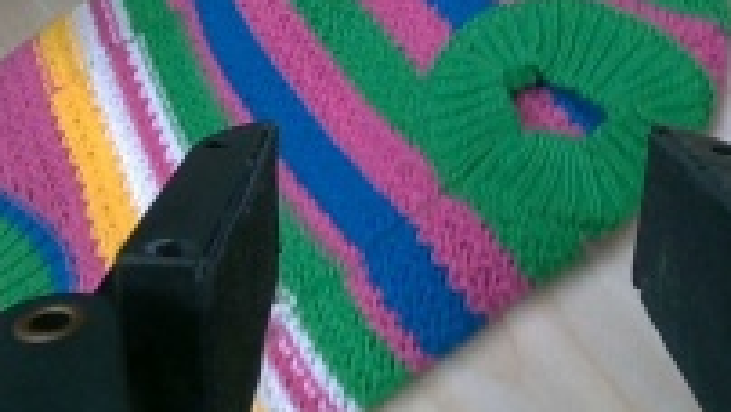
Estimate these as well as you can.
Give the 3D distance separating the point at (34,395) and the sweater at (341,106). Around 5.9 in.
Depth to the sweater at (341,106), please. Around 8.0 in.
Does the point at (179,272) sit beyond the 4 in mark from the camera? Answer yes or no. No.
